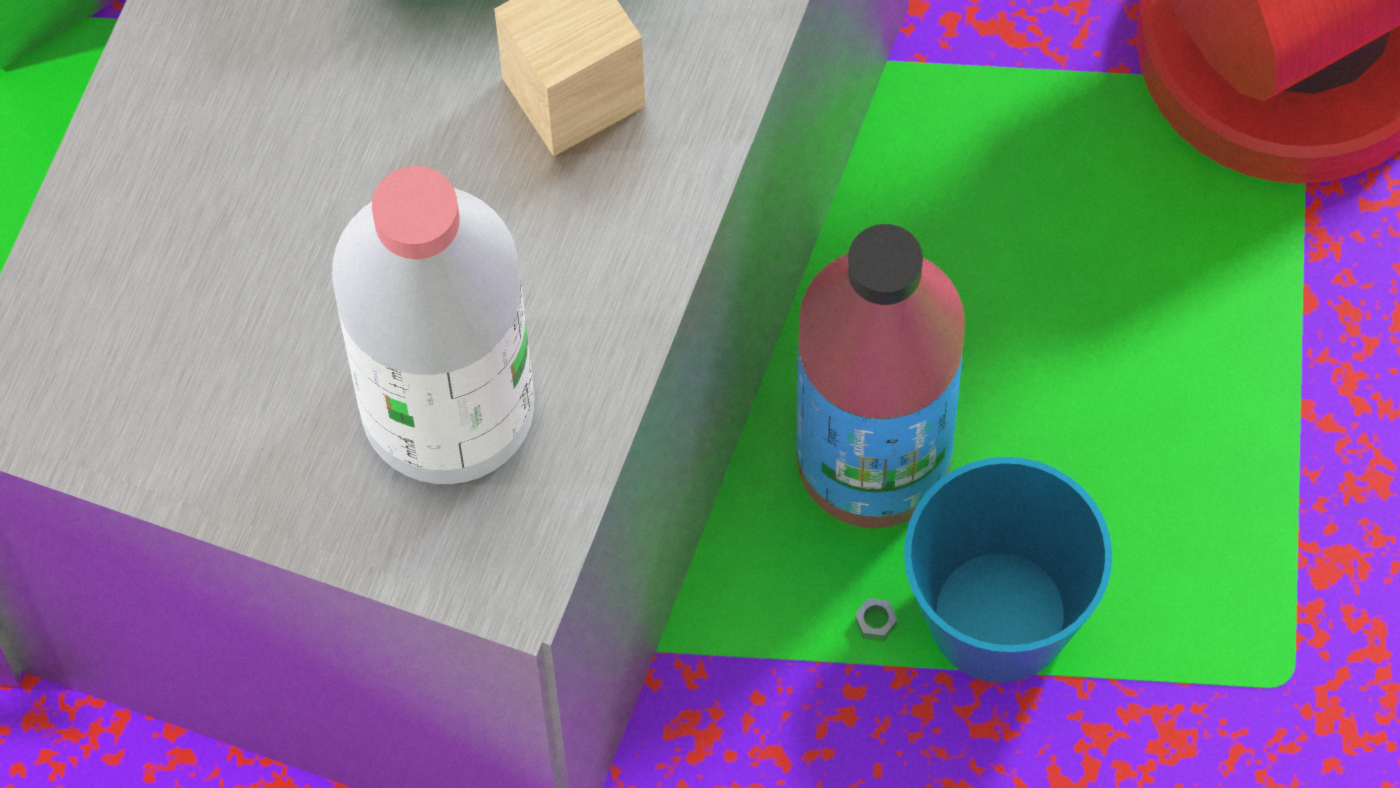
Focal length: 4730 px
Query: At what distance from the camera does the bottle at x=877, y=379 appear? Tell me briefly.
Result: It's about 1.94 metres away.
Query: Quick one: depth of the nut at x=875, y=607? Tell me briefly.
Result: The depth is 2.07 metres.
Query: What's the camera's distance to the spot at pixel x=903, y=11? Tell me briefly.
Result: Around 2.17 metres.
